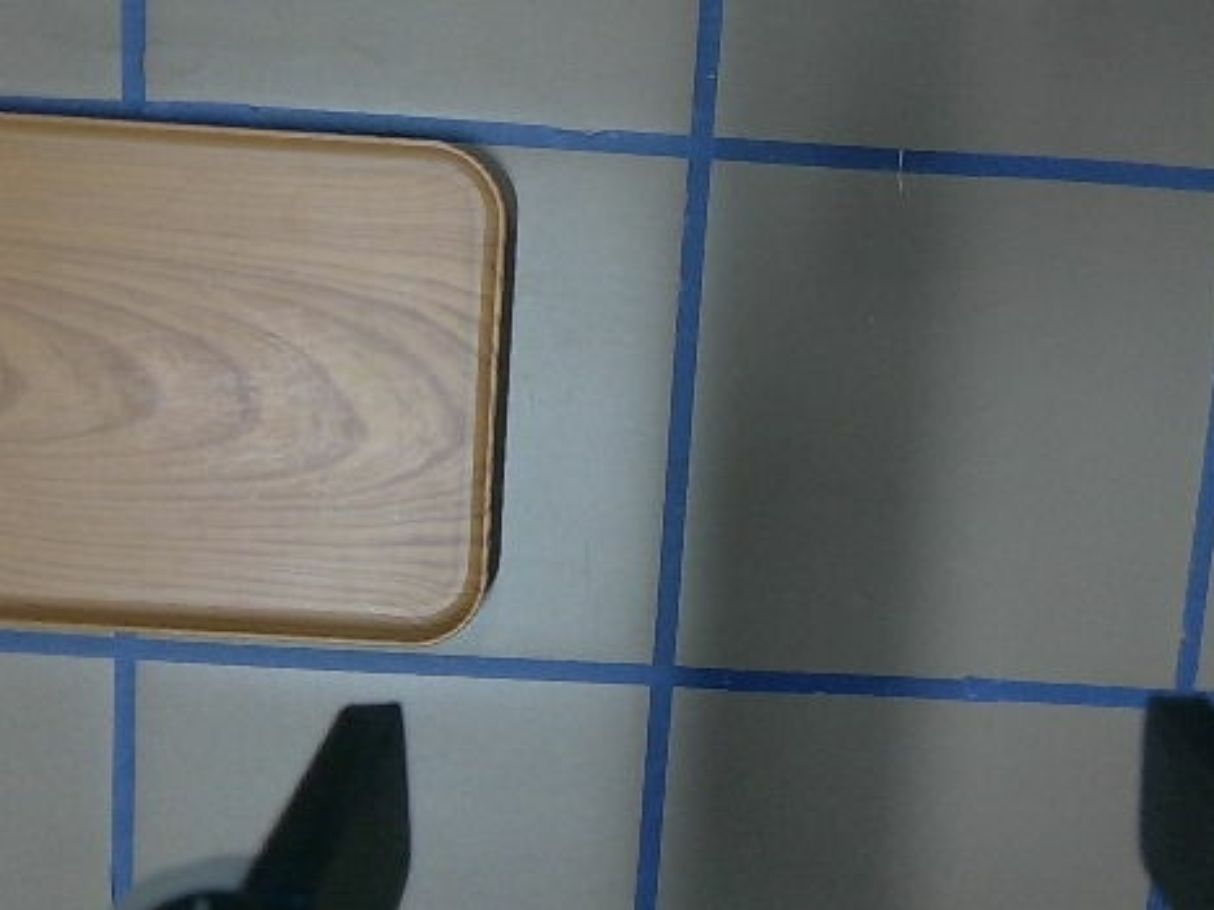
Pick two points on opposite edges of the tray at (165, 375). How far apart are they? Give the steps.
Physical size ≈ 22.2 cm
Edge pixels: (148, 628), (175, 127)
Apparent size = √((175 - 148)² + (628 - 127)²) = 502 px
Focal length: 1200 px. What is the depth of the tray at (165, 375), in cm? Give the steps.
Distance from the camera = focal length × physical size / apparent size = 1200 × 22.2 / 502 = 53.1 cm
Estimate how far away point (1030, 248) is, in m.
0.528
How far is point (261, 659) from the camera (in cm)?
54.1
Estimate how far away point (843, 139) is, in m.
0.520
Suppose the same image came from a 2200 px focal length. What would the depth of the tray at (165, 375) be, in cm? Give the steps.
Distance from the camera = focal length × physical size / apparent size = 2200 × 22.2 / 502 = 97.3 cm
